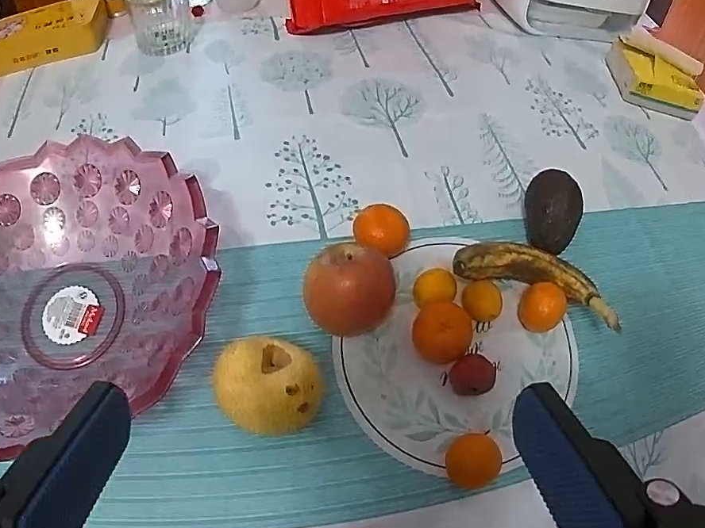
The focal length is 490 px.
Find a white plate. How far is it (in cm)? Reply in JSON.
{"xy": [395, 393], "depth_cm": 34.2}
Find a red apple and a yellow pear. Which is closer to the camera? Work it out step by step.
Red apple: at (351, 285), depth ≈ 33.1 cm
Yellow pear: at (267, 382), depth ≈ 28.7 cm
Comparison: 28.7 < 33.1
Answer: yellow pear
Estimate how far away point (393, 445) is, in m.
0.321
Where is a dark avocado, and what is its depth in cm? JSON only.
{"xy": [554, 197], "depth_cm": 38.8}
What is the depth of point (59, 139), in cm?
48.2
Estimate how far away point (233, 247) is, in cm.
40.8
